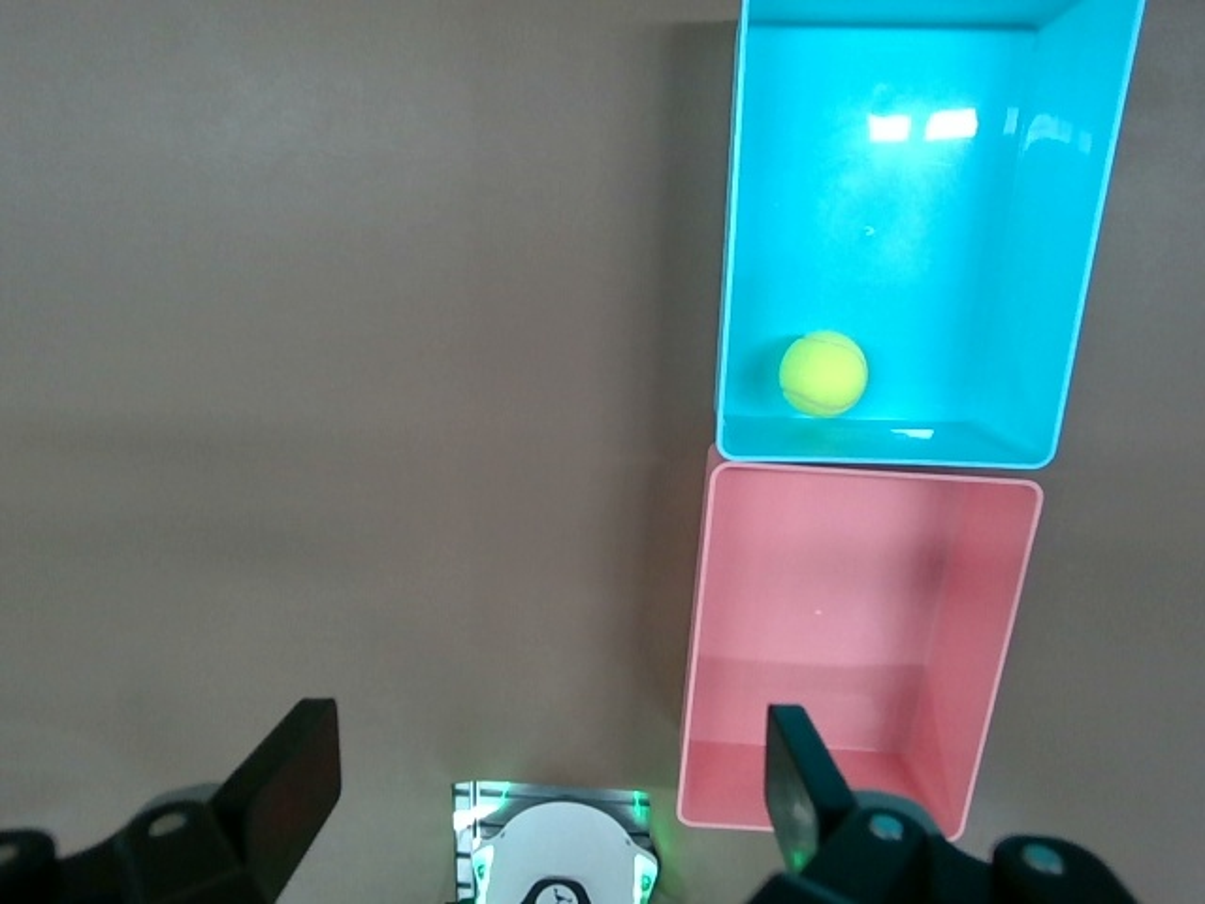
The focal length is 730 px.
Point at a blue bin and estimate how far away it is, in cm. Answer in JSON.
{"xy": [923, 142], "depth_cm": 55.3}
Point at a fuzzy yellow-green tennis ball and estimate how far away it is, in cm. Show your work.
Position in the image: (821, 375)
Edges: (780, 374), (867, 374)
Size in pixels = 867 - 780 = 87 px
Actual size ~ 6.3 cm
Distance from the camera = focal length * actual size / size in pixels = 730 * 6.3 / 87 = 52.9 cm
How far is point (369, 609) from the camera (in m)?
0.678
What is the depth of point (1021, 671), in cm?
67.3
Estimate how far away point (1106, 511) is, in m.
0.627
